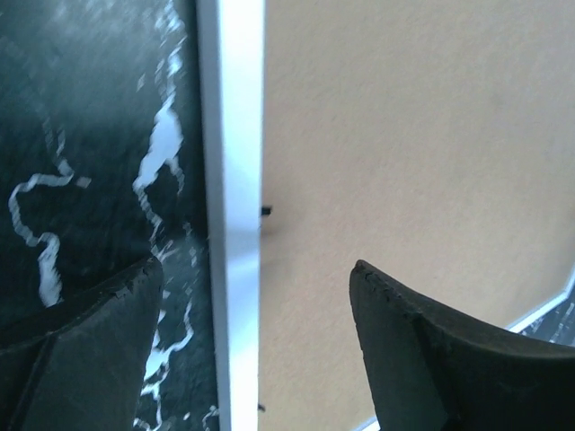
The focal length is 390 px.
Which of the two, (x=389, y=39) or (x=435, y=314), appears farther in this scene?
(x=389, y=39)

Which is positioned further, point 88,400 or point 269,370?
point 269,370

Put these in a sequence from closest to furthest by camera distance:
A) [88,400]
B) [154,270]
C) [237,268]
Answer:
[88,400] → [154,270] → [237,268]

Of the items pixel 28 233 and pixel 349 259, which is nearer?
pixel 28 233

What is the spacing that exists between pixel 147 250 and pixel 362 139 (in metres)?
0.102

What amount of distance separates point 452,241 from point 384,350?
17.5cm

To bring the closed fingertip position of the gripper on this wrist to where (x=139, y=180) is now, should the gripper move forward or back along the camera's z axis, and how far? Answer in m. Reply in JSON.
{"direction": "back", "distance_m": 0.018}

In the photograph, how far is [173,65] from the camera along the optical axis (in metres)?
0.123

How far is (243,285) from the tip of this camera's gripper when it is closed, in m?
0.017

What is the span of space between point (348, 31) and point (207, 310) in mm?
128

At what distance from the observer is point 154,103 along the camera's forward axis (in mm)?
124

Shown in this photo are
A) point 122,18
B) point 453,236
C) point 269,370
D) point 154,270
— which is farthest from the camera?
point 453,236

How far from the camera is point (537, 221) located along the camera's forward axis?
1.105 ft

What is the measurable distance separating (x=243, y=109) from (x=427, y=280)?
18.8 cm

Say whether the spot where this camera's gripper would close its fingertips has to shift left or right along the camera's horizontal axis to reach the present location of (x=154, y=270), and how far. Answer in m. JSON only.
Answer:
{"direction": "left", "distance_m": 0.034}

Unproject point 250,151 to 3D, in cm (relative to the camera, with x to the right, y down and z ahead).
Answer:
(-1.4, -2.3, 13.9)

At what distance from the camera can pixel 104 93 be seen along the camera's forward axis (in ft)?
0.373

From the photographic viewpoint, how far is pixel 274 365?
0.658 ft

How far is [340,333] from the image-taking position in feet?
0.744

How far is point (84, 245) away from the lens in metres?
0.127

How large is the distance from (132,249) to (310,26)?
0.102 metres

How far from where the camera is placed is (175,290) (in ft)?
0.515

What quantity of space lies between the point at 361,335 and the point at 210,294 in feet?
0.228

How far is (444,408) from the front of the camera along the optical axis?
2.94 inches

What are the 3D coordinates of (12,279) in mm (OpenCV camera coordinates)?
(-88, 21, 117)

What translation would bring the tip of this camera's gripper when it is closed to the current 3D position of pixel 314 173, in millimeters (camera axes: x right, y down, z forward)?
(24, -37, 16)

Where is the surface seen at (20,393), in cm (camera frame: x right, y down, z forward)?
(-4.3, 2.9, 5.9)
